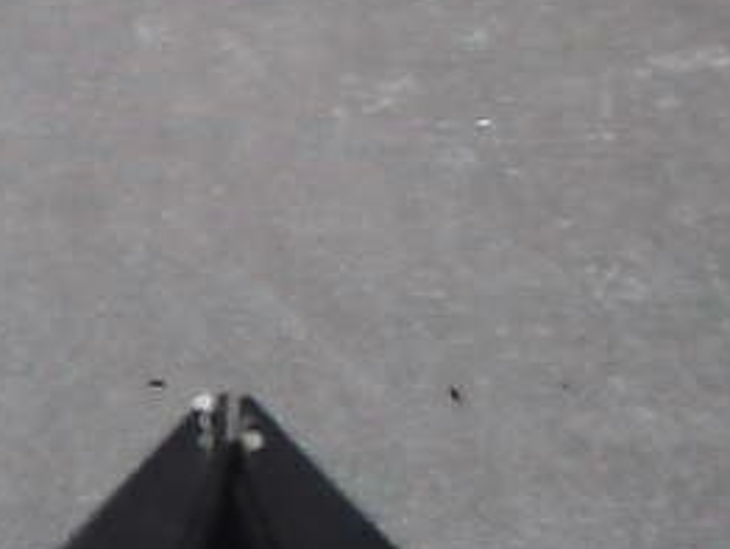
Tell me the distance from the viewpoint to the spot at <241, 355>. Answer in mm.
Looks like 323 millimetres.
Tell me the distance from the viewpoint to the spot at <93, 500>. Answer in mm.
Looks like 280 millimetres.
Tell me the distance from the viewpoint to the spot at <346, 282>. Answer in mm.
Looks like 351 millimetres.
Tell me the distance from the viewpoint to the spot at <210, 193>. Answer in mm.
Looks like 380 millimetres.
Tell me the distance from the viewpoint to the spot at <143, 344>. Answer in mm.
Looks like 324 millimetres.
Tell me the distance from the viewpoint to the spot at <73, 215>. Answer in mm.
Looks like 364 millimetres.
